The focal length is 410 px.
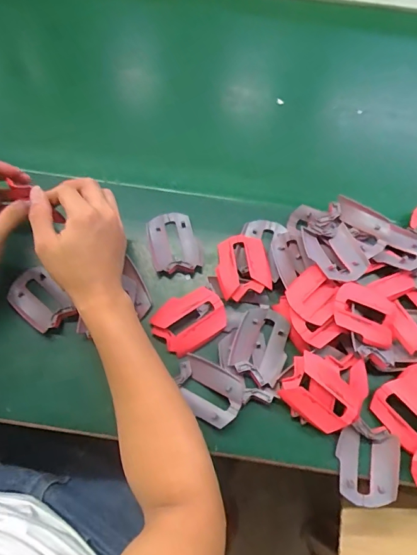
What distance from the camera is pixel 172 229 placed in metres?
0.516

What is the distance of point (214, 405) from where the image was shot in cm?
43.4

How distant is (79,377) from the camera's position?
1.471ft

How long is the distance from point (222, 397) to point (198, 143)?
67.4cm

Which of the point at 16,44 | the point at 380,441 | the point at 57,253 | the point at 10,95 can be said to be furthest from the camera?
the point at 10,95

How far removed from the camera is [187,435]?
0.383m

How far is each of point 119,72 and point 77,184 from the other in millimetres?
459

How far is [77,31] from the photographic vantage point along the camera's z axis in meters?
0.689

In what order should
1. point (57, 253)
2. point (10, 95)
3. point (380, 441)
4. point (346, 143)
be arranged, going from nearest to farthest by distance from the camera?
point (57, 253) → point (380, 441) → point (10, 95) → point (346, 143)

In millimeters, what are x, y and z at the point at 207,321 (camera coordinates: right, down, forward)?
(-1, 48, 459)

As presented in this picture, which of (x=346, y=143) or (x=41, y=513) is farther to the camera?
(x=346, y=143)

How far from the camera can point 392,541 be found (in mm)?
456

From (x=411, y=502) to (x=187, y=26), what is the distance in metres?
0.756

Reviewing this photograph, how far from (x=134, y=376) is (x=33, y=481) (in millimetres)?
232

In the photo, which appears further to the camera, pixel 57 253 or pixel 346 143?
pixel 346 143

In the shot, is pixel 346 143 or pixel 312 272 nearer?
pixel 312 272

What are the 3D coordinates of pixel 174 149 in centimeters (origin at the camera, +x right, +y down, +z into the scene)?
(-7.7, -29.2, 94.5)

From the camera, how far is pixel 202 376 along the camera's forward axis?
447 mm

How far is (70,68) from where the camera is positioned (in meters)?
0.758

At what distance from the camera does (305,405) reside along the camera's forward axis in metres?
0.425

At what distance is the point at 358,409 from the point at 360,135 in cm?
65.3

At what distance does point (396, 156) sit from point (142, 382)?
0.779m

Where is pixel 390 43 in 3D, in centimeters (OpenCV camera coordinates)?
(30.9, -39.9, 70.5)
